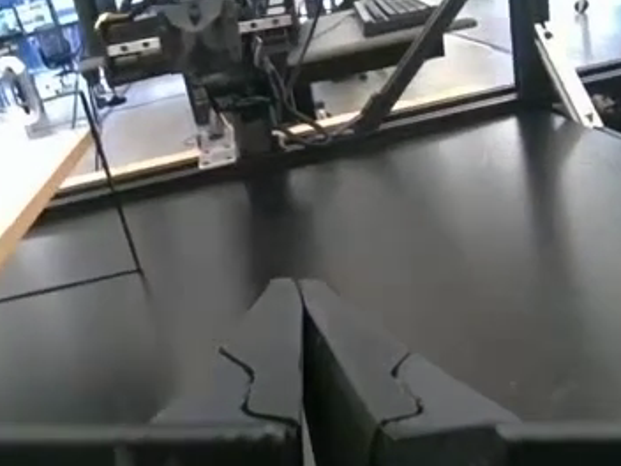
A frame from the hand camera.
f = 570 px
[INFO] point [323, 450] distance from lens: 8.5 cm
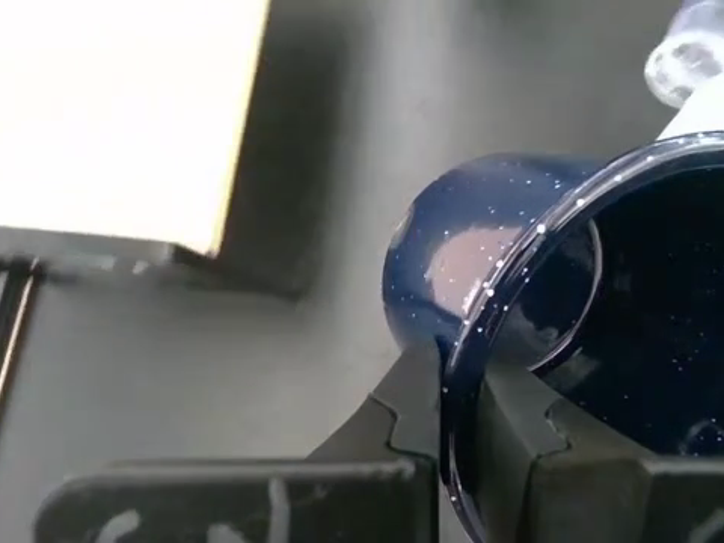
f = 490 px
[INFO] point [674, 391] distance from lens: 13.5 cm
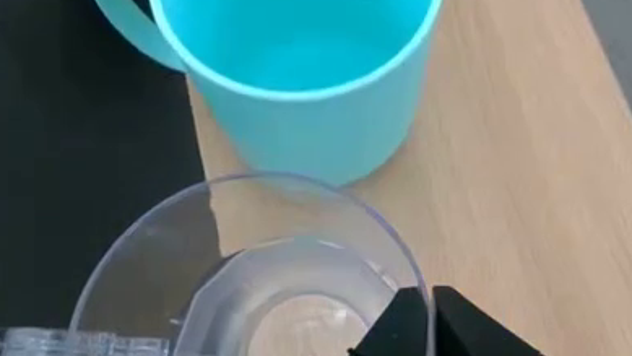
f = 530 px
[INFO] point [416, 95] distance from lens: 19.3 cm
